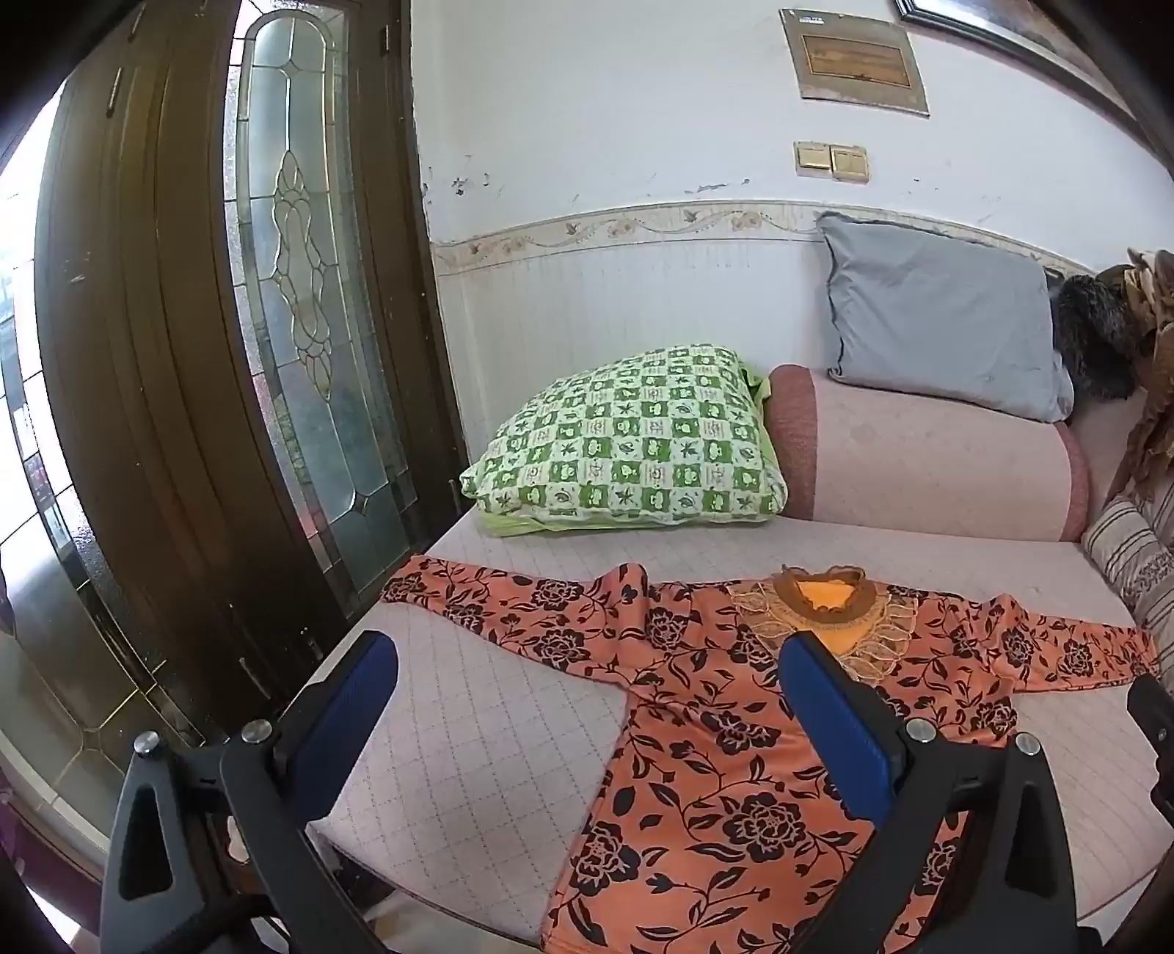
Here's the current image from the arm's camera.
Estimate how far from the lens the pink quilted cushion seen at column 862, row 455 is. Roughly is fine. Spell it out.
Seventy centimetres.

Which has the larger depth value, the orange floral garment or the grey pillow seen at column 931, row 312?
The grey pillow.

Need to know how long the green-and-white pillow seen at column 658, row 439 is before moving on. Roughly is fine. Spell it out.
Forty-eight centimetres.

